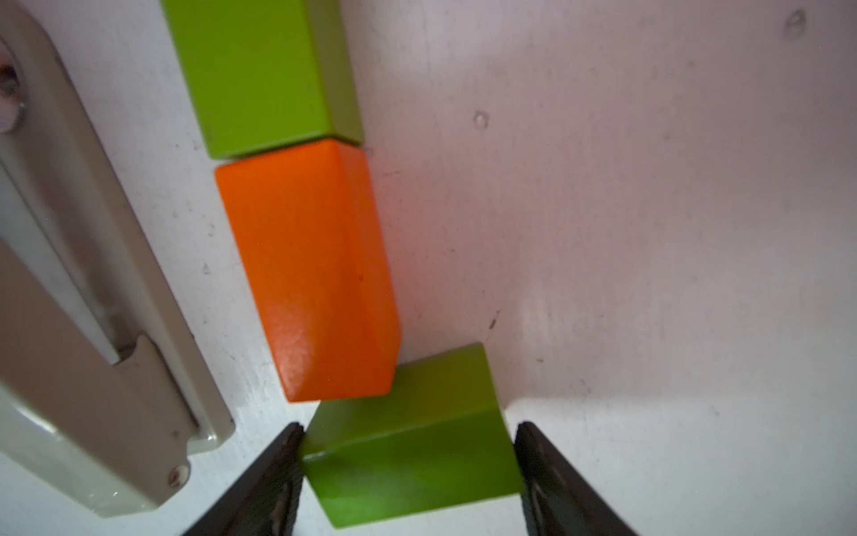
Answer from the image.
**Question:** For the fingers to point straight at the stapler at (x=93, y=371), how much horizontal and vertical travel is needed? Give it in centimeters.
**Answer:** 9.4 left / 2.4 up

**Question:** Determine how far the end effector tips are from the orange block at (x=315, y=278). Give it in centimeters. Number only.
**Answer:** 5.9

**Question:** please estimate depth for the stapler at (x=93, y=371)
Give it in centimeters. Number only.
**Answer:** 8.7

